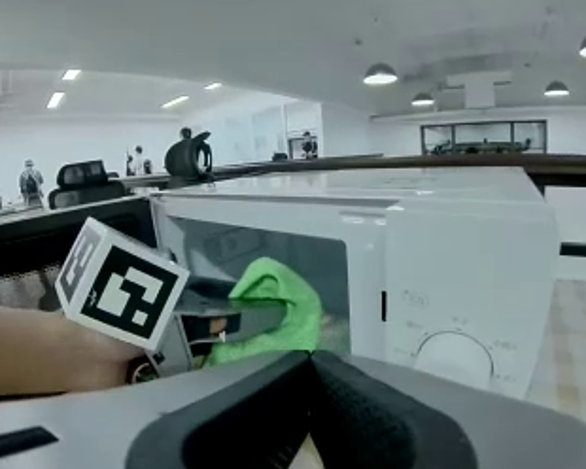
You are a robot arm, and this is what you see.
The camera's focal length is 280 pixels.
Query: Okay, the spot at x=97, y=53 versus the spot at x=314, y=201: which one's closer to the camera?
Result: the spot at x=314, y=201
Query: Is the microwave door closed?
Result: No, it's open.
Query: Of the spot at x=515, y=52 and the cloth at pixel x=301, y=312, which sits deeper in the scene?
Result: the spot at x=515, y=52
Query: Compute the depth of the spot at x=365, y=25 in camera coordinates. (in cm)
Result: ~411.1 cm
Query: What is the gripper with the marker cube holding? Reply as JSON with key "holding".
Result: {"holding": "green cloth"}
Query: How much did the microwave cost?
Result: I can't tell the microwave's price from the photo.
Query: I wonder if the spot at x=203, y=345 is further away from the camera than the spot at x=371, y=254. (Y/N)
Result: Y
